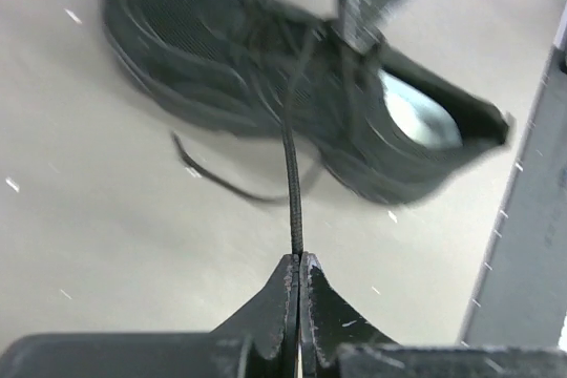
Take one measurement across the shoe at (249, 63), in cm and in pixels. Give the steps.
Actual size ~ 25.0 cm
Edges: (103, 0), (472, 161)
Size in the image = sqrt((472 - 103)**2 + (161 - 0)**2) = 403 px
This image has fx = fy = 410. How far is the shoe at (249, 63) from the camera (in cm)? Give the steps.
Distance from the camera = focal length * actual size / size in the image = 410 * 25.0 / 403 = 25.4 cm
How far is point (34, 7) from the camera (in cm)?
27.4
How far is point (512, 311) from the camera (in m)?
0.40
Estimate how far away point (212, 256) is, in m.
0.30
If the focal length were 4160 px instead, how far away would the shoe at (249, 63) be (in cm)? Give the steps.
Distance from the camera = focal length * actual size / size in the image = 4160 * 25.0 / 403 = 258.1 cm
